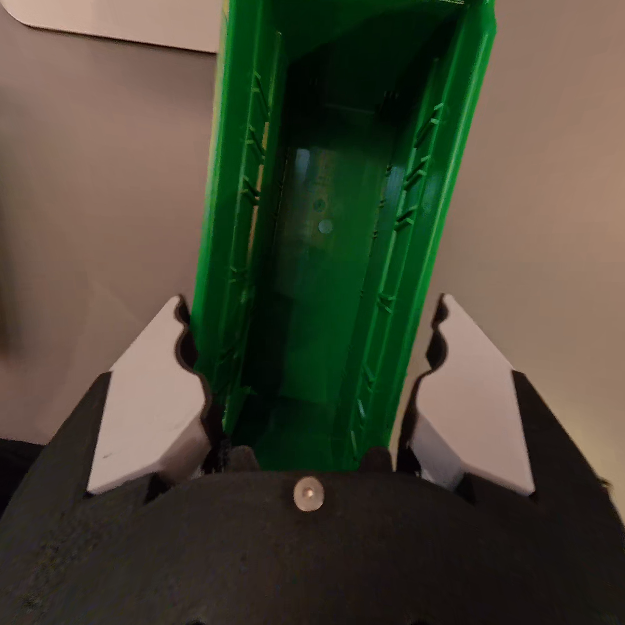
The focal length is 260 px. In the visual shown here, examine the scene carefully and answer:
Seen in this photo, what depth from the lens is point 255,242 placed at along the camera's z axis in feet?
0.552

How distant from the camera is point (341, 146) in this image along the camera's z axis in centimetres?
19.6

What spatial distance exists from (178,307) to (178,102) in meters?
0.254

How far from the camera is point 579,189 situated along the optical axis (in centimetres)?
24.9

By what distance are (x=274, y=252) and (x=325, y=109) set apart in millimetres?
110

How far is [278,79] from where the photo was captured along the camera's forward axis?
0.570ft

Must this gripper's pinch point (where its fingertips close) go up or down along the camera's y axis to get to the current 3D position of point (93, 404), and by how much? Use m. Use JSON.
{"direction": "down", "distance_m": 0.039}

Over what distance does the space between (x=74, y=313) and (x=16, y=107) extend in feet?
0.684

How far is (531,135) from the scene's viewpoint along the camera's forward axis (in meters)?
0.242

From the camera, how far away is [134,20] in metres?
0.235

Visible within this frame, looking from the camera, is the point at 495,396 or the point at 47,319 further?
the point at 47,319

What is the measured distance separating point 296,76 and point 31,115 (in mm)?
285

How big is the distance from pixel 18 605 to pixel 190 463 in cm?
3.0

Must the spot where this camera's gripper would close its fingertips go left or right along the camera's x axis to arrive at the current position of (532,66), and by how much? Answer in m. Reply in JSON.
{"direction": "right", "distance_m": 0.193}

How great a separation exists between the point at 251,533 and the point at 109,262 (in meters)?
0.333

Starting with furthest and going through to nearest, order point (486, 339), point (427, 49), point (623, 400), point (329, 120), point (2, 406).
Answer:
point (2, 406) > point (623, 400) > point (329, 120) > point (427, 49) > point (486, 339)

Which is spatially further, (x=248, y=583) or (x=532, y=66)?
(x=532, y=66)

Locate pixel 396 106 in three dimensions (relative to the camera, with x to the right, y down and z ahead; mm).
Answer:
(57, -140, 178)

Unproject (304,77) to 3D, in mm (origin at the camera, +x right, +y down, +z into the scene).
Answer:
(-5, -153, 171)

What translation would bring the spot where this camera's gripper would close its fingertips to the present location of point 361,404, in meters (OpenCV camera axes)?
(0.031, 0.074, 0.016)

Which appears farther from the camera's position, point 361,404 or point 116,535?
point 361,404

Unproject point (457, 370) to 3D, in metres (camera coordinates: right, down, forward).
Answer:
(0.045, 0.018, 0.082)

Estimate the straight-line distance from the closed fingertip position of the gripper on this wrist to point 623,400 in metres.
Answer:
0.385

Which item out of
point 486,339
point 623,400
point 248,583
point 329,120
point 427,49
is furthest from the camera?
point 623,400

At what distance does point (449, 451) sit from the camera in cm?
6.1

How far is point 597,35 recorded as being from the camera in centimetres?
22.3

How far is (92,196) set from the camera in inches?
10.73
